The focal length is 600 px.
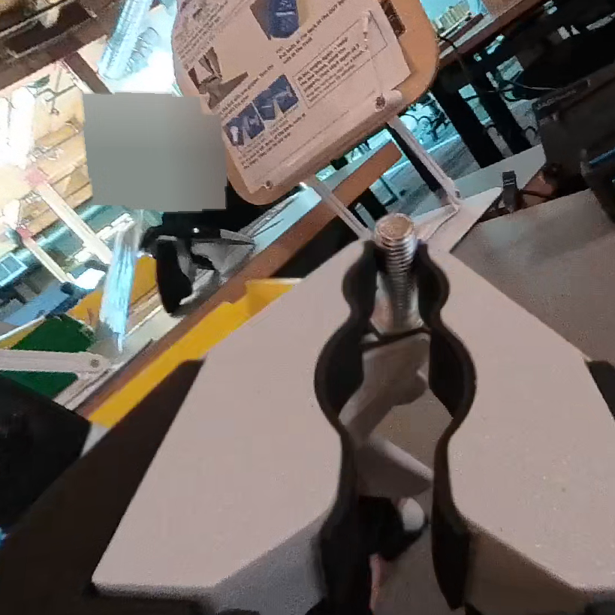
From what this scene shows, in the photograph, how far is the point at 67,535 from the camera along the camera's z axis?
0.246 feet

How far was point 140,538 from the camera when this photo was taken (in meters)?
0.073

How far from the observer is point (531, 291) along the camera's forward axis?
0.435 meters

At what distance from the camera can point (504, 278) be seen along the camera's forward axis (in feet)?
1.594

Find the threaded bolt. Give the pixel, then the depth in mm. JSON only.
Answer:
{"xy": [394, 242], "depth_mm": 134}

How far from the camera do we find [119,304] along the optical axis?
0.847m

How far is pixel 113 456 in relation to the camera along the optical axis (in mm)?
85

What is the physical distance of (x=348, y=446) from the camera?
8.2 cm

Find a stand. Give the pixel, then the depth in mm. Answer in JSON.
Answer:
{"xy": [302, 31], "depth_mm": 672}

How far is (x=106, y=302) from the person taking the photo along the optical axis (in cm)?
90.9
